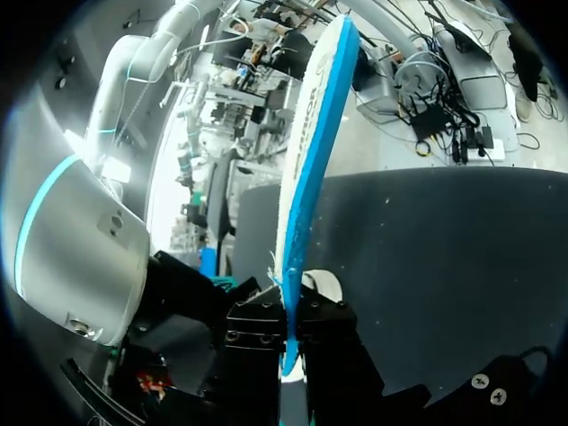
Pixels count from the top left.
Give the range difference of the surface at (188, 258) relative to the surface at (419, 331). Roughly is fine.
It's 1743 mm deeper.
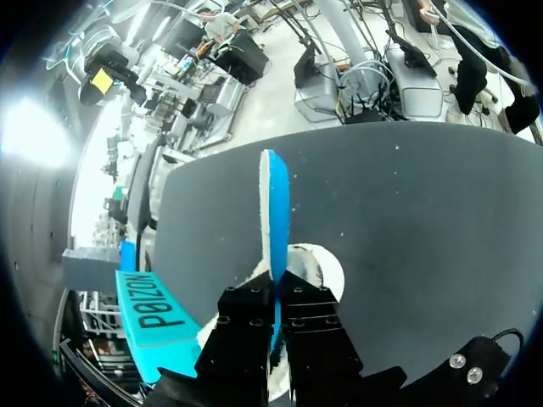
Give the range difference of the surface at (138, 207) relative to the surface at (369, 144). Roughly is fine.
It's 788 mm deeper.
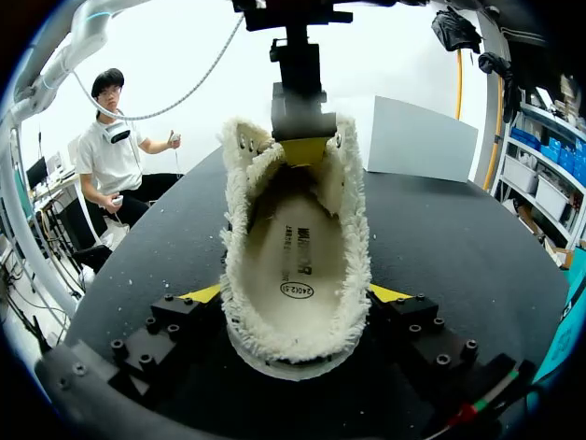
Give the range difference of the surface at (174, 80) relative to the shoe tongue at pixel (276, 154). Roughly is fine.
It's 901 mm deeper.
